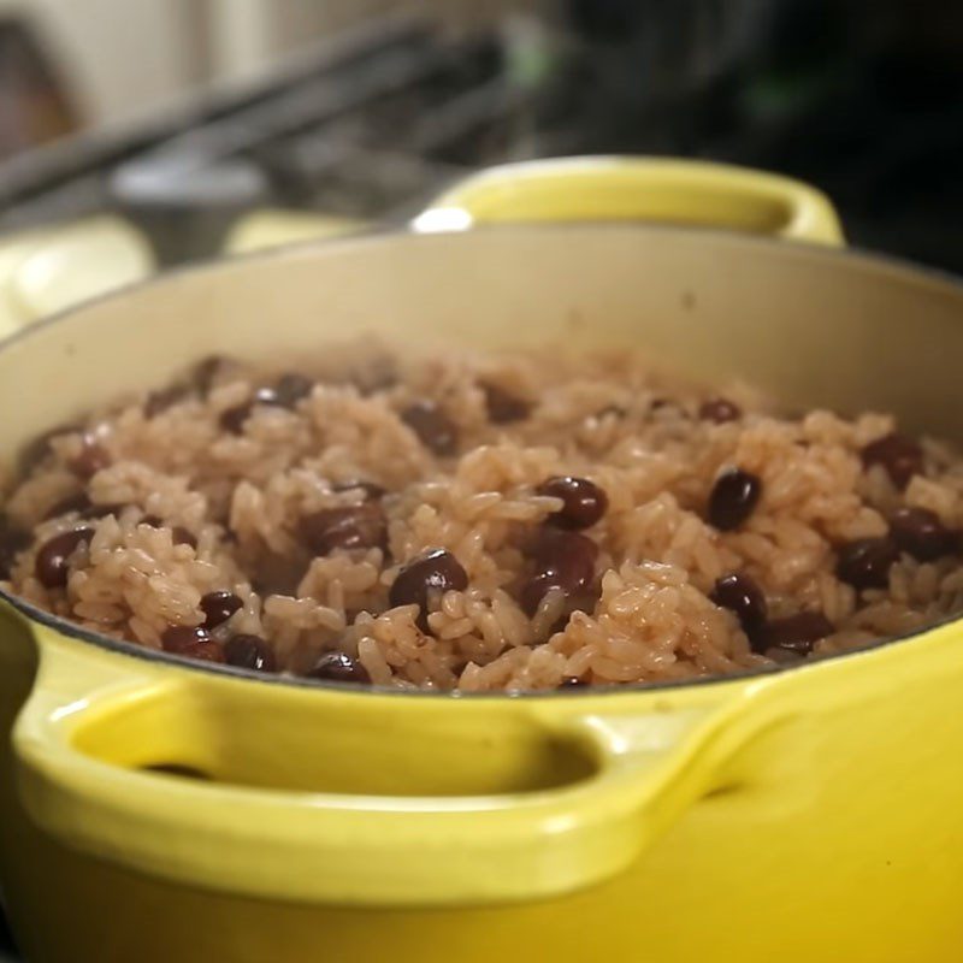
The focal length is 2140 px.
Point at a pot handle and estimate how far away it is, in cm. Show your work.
Pixel: (350, 825)
Endpoints: (19, 771), (699, 795)
Size in the image = √((699 - 19)² + (795 - 771)²) = 680 px
Real size ≈ 7.8 cm
Distance from the camera = focal length · real size / size in the image = 2140 · 7.8 / 680 = 24.5 cm
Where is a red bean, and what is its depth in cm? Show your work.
Pixel: (346, 527)
Endpoints: (301, 533), (387, 523)
Size in the image = √((387 - 301)² + (533 - 523)²) = 87 px
Real size ≈ 1.4 cm
Distance from the camera = focal length · real size / size in the image = 2140 · 1.4 / 87 = 34.4 cm
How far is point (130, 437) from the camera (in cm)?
37.6
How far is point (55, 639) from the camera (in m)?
0.27
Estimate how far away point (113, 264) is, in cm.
46.7
